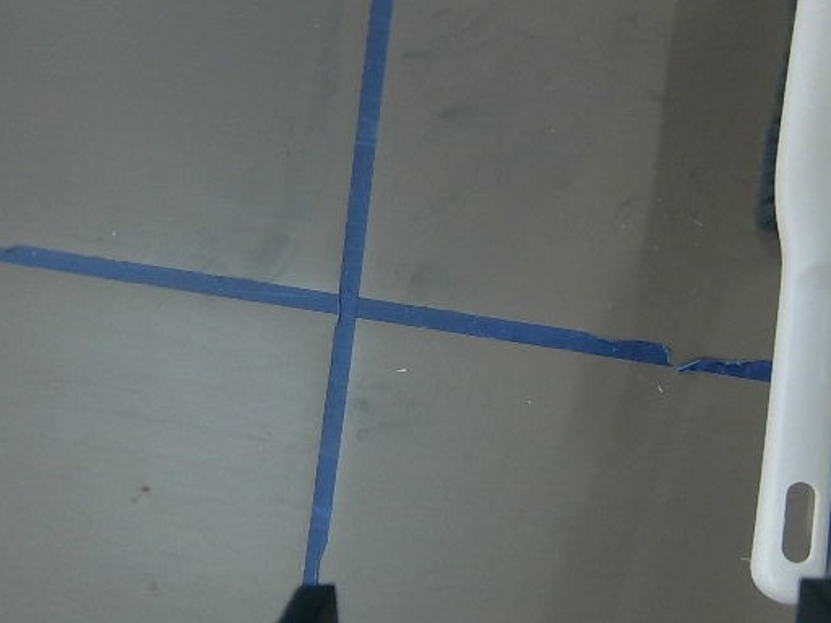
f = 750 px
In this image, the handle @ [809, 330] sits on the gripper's right.
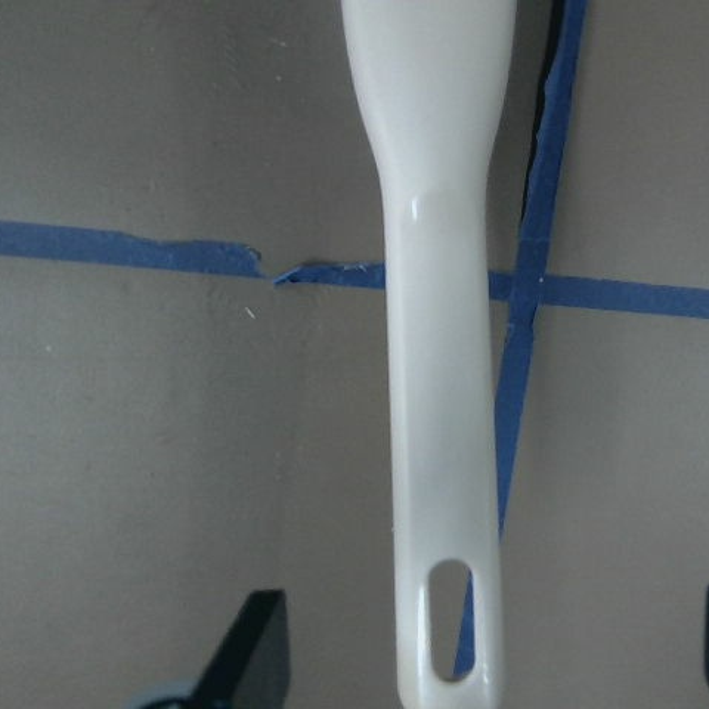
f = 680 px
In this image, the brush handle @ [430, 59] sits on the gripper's left.
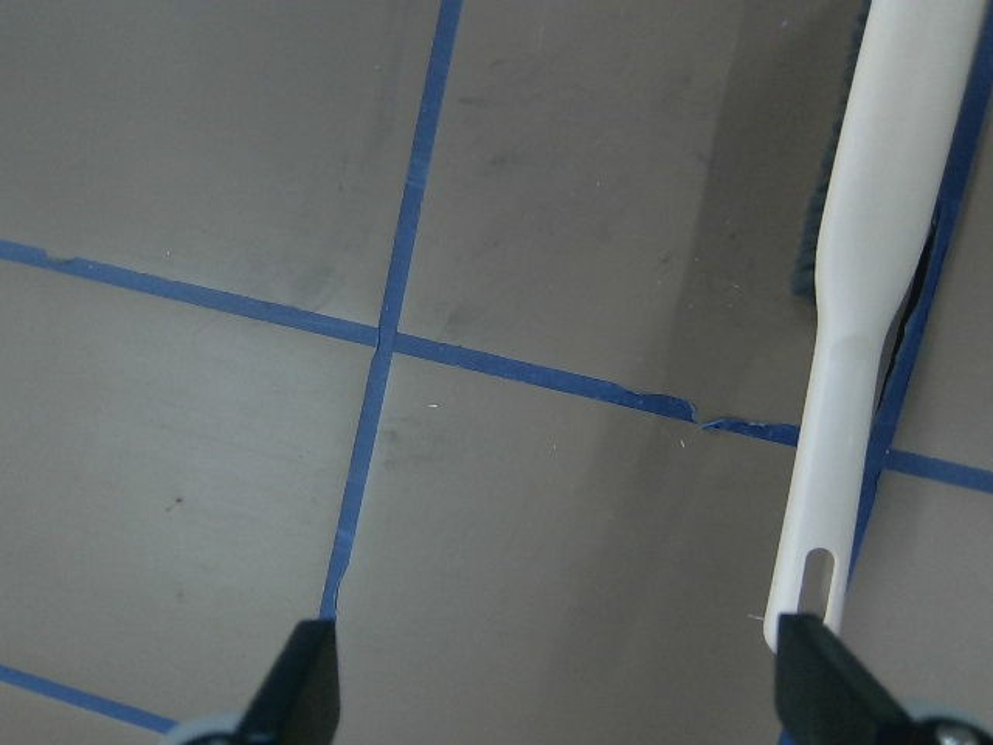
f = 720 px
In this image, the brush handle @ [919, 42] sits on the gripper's right.
